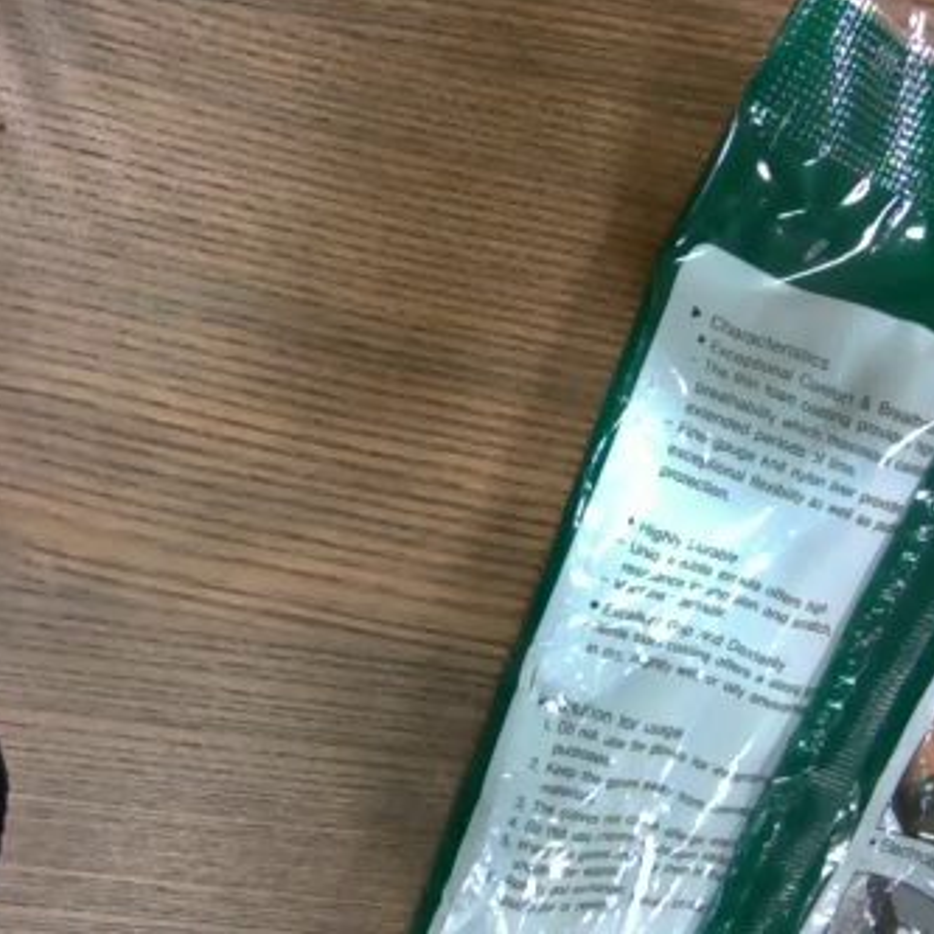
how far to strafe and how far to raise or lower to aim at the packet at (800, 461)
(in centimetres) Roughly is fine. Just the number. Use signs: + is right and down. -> (5, 0)
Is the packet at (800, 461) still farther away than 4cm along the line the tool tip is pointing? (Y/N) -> Y
